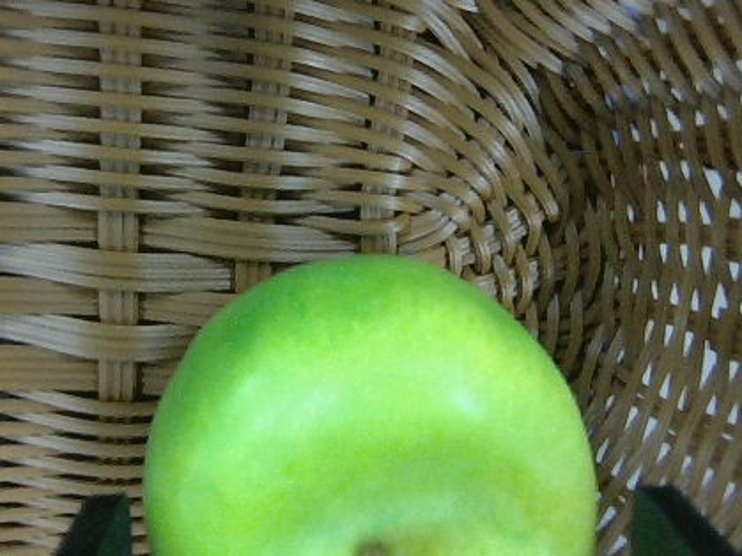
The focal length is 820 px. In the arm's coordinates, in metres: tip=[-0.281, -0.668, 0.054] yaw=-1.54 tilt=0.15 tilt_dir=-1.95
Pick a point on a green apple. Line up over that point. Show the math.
Green apple: pixel (369, 452)
Where the gripper would land: (375, 509)
Offset right in the picture ≈ -0.005 m
Offset up in the picture ≈ 0.021 m
Picture right, in the arm's axes = (cos(yaw), sin(yaw)) = (cos(-1.54), sin(-1.54)) = (0.031, -1.000)
Picture up, in the arm's axes = (-sin(yaw), cos(yaw)) = (1.000, 0.031)
Move = offset right × picture right + offset up × picture up = -0.005 × (0.031, -1.000) + 0.021 × (1.000, 0.031) = (0.021, 0.006) m
Goal = tip + move = (-0.281, -0.668) + (0.021, 0.006) = (-0.260, -0.662) m
Length of the move = √(0.021² + 0.006²) = 0.022 m
Lined up before moving (within 0.02 m)? 0.022 ≥ 0.02, so no
